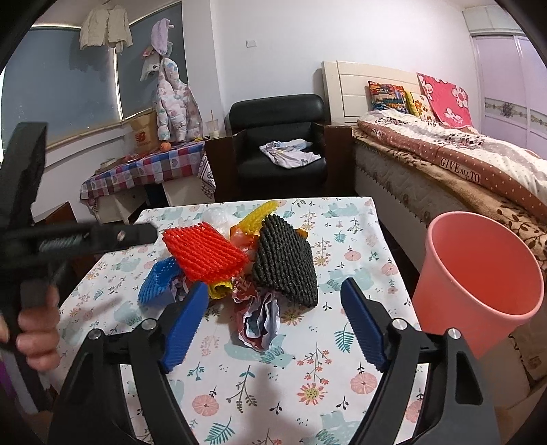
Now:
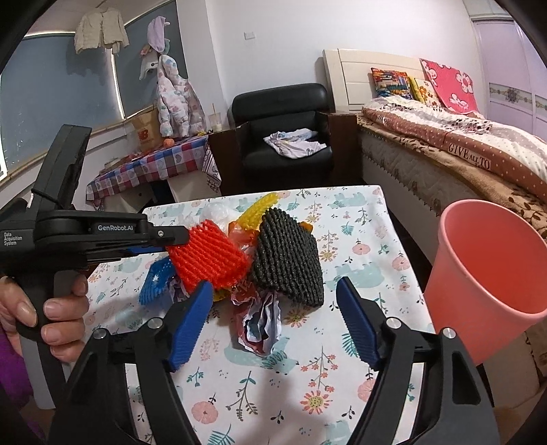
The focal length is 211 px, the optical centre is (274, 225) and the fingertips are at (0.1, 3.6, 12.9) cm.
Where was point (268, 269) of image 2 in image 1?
[268, 270]
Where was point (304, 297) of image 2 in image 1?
[300, 297]
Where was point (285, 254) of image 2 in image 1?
[284, 257]
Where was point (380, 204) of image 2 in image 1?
[371, 214]
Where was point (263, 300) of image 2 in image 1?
[262, 298]
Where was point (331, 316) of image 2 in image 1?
[325, 316]
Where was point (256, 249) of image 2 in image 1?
[257, 252]
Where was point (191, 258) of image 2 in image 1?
[195, 258]
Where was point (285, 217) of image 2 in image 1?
[284, 224]
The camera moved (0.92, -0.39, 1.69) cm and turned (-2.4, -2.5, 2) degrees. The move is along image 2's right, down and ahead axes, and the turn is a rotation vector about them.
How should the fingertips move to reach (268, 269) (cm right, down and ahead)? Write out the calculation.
Match in image 1: (268, 270)
Lens distortion: too large to triangulate
Depth ≈ 16.8 cm
Right of the camera = (x - centre x) · depth / focal length = (268 - 274) · 16.8 / 211 = -0.5 cm
Down from the camera = (y - centre y) · depth / focal length = (269 - 225) · 16.8 / 211 = 3.5 cm
From the fingertips = (right, down, depth) - fingertips = (-0.5, 3.5, 16.8) - (0.1, 3.6, 12.9) = (-0.6, -0.1, 3.9) cm
Between the fingers? no
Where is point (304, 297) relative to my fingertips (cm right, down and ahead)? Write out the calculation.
Match in image 1: (300, 297)
Lens distortion: too large to triangulate
Depth ≈ 17.1 cm
Right of the camera ≈ 2.5 cm
Down from the camera ≈ 6.1 cm
From the fingertips = (right, down, depth) - fingertips = (2.5, 6.1, 17.1) - (0.1, 3.6, 12.9) = (2.4, 2.5, 4.2) cm
Between the fingers? no
